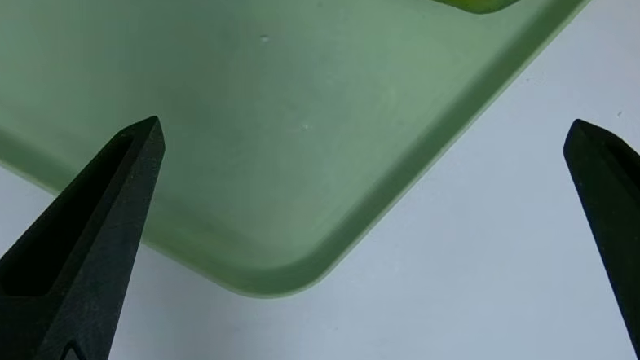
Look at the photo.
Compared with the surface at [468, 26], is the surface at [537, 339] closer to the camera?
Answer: Nope
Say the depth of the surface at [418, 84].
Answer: Roughly 22.5 cm
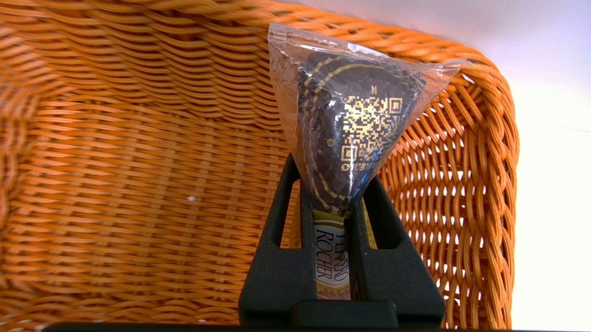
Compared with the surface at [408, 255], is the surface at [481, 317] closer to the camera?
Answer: Nope
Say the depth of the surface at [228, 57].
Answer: Roughly 15.0 cm
